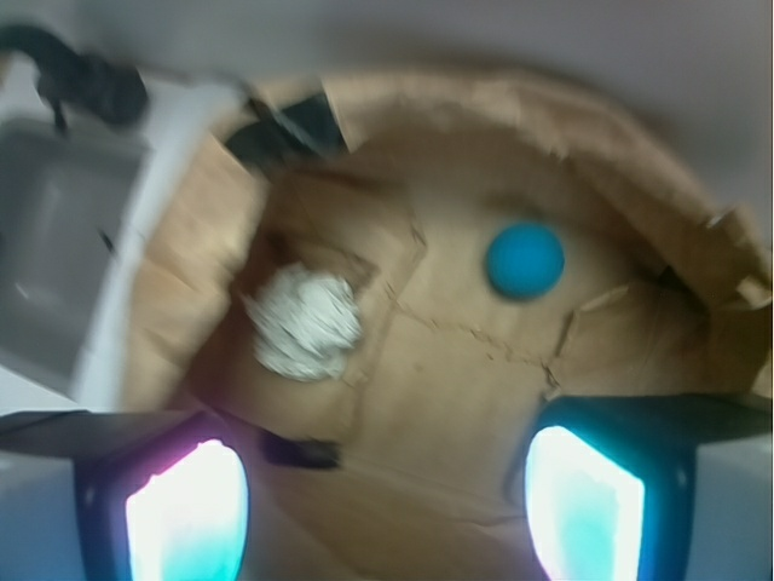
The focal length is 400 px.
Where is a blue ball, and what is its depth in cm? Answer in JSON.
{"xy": [526, 259], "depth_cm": 21.3}
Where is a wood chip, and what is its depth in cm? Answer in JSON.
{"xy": [300, 452], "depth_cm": 23.6}
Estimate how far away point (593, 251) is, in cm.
23.3
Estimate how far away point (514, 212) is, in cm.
23.5
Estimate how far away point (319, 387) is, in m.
0.237
